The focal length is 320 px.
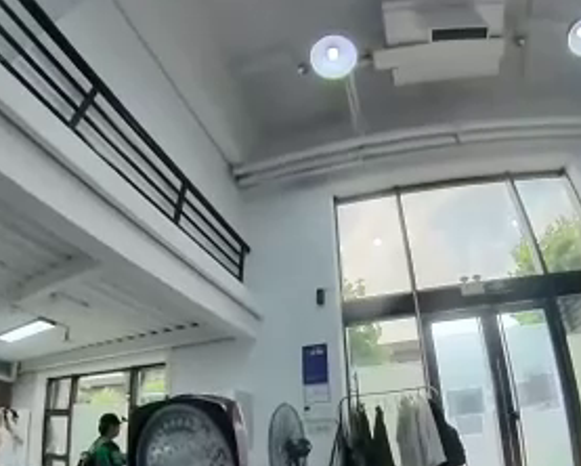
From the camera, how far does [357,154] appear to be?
4.337 m

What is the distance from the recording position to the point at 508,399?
249.5 centimetres

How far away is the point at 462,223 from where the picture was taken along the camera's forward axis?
153.09 inches

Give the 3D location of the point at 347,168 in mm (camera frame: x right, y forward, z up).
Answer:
(803, 4755, 951)

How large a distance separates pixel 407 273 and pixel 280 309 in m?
1.639

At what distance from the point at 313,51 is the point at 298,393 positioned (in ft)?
12.421

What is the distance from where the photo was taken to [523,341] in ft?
9.182

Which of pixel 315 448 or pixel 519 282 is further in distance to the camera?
pixel 519 282

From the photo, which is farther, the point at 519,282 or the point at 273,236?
the point at 273,236

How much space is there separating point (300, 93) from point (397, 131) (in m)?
1.506

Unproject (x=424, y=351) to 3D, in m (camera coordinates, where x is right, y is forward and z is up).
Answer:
(1.481, 3.110, -1.256)

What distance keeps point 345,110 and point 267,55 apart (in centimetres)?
135.5

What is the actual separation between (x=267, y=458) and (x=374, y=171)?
396.3cm

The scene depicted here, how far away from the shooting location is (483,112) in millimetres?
4285

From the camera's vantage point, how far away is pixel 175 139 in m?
3.686

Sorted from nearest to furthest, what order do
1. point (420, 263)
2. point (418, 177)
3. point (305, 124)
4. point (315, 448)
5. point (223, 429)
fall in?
point (223, 429)
point (315, 448)
point (420, 263)
point (418, 177)
point (305, 124)

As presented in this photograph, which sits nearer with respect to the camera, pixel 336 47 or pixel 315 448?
pixel 315 448

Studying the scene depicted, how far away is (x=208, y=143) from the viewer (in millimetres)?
4411

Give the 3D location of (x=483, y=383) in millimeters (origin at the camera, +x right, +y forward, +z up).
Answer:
(2062, 2705, -1503)

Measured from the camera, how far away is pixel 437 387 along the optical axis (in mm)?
2850

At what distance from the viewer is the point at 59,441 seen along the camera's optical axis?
4248 millimetres

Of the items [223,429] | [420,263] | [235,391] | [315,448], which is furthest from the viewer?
[420,263]

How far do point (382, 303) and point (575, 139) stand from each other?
3.777 metres
